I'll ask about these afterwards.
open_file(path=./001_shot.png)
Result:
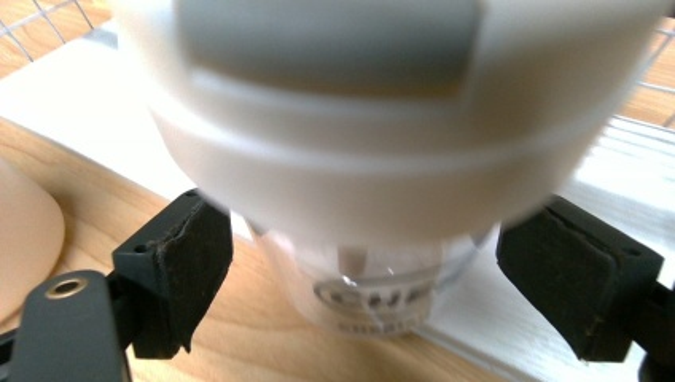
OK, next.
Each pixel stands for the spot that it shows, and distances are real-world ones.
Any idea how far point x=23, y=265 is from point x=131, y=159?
6.4 cm.
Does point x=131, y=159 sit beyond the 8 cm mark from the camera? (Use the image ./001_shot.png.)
Yep.
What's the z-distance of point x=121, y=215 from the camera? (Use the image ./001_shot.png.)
17.9 cm.
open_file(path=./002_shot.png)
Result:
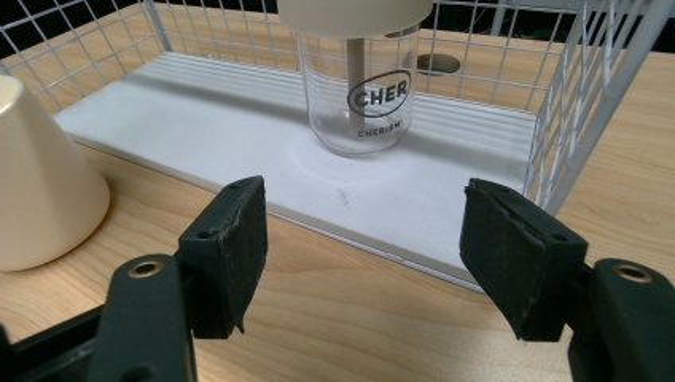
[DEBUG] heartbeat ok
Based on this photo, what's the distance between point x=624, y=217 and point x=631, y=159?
5.8 cm.
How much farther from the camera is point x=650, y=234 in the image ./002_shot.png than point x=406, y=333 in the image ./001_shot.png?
5.5 cm.
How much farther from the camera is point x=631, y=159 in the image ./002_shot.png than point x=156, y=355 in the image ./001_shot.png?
16.3 cm.
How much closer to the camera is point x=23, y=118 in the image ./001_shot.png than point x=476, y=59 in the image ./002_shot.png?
14.5 cm.
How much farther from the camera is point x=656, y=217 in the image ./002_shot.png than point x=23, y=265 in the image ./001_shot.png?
5.6 cm.
